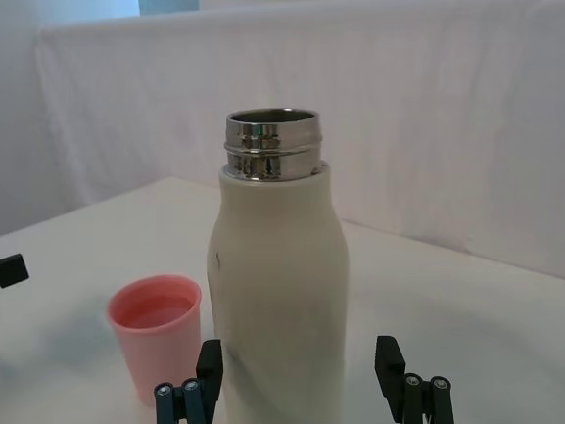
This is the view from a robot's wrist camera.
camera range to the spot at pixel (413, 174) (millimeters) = 489
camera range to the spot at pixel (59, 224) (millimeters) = 613
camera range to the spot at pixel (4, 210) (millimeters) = 903
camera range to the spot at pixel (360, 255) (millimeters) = 497
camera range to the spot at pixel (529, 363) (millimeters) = 319
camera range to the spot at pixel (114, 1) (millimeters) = 979
